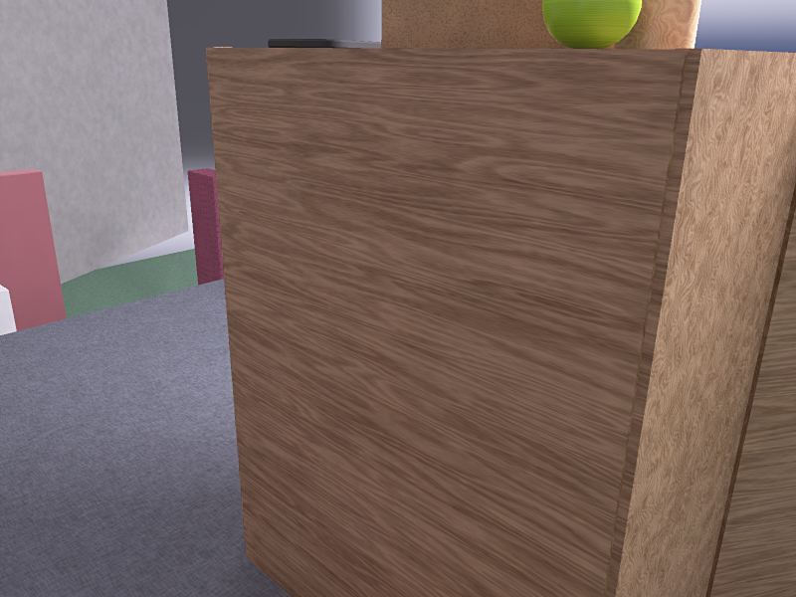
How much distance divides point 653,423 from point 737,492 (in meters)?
0.284

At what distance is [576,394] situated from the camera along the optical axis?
1.527ft

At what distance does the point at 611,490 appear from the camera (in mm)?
464

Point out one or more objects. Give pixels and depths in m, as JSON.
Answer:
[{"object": "phone", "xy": [320, 43], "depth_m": 0.612}]

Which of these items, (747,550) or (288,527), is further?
(288,527)

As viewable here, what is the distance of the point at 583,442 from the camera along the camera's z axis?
1.545 feet

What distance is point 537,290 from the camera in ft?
1.534

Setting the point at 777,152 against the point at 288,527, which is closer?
the point at 777,152

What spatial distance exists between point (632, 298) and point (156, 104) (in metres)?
5.596

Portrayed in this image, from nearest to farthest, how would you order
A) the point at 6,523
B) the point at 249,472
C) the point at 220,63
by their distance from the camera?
1. the point at 220,63
2. the point at 249,472
3. the point at 6,523

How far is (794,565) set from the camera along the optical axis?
0.718 metres

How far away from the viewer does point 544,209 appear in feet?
1.471

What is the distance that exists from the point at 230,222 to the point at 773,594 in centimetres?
71.7

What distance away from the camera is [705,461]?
0.575 m

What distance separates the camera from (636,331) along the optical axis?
1.386 ft

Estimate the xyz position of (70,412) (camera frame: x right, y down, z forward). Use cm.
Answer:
(-61.9, 21.5, 126.0)

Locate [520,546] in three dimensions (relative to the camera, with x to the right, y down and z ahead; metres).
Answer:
(0.099, 0.200, 0.538)

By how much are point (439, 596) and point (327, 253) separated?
0.339 metres
